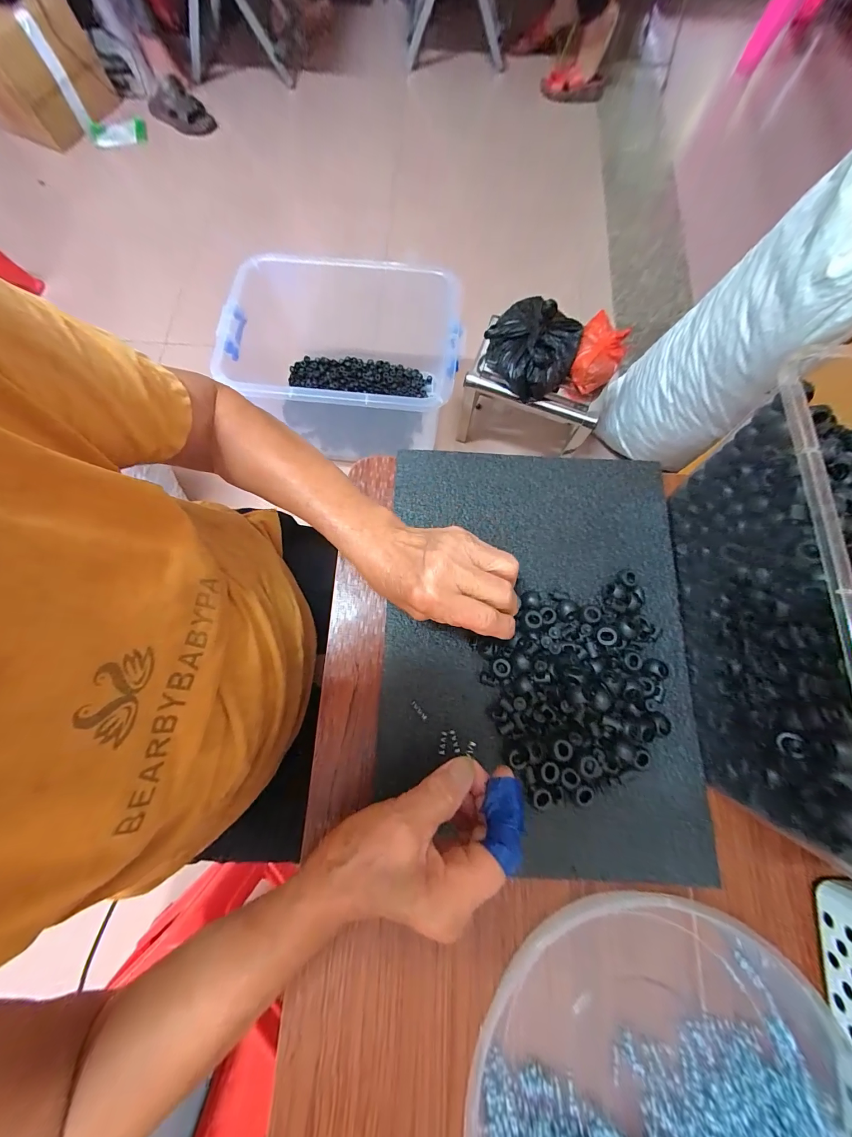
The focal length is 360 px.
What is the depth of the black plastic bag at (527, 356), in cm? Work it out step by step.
Edges: (576, 320), (509, 389)
Real span ≈ 20.1 cm
Span in the image = √((576 − 509)² + (389 − 320)²) = 96 px
Depth = focal length × real span / span in the image = 360 × 20.1 / 96 = 75.4 cm
